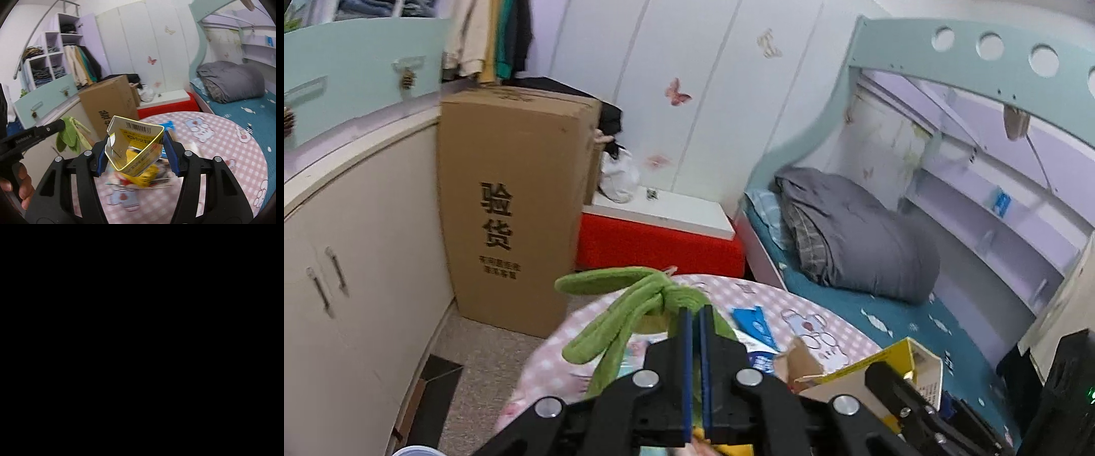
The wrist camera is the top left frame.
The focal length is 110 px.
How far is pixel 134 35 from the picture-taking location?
120.3 cm

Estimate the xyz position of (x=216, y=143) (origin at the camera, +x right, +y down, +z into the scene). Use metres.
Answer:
(0.223, 0.107, 0.228)

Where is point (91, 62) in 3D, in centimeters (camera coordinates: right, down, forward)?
(-59.2, -54.6, 116.5)

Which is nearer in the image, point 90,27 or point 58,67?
point 58,67

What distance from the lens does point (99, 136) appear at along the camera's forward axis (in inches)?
44.72

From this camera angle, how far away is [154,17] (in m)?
1.046

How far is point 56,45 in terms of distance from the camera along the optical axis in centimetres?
80.4

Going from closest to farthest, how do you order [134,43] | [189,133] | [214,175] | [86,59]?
[214,175], [189,133], [86,59], [134,43]

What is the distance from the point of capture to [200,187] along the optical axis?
14.5 centimetres

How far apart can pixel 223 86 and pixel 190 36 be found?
2.779 ft

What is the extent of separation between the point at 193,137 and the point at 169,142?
9.64 inches

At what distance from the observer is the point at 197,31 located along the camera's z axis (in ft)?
3.308

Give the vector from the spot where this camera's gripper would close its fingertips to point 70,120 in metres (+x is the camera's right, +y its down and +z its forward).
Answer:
(-0.117, -0.012, 0.023)

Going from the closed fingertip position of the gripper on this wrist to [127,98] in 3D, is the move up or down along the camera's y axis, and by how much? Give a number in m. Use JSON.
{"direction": "up", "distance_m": 0.112}

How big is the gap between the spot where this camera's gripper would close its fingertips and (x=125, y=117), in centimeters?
83.9

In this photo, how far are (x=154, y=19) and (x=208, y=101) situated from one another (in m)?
1.225

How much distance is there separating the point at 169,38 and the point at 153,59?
15.00 inches

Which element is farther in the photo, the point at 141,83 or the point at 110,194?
the point at 141,83

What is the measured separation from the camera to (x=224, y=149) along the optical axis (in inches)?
7.83

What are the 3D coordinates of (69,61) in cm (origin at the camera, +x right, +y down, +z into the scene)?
(-75.6, -48.6, 90.8)

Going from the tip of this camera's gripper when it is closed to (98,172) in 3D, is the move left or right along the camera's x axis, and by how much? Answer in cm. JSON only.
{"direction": "left", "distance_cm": 3.0}

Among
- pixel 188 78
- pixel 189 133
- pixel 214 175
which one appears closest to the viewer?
pixel 214 175

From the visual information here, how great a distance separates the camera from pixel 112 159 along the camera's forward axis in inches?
3.45

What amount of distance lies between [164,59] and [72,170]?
1.478 m

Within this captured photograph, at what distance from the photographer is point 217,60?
113.9 centimetres

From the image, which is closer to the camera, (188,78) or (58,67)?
(58,67)

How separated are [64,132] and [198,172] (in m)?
0.179
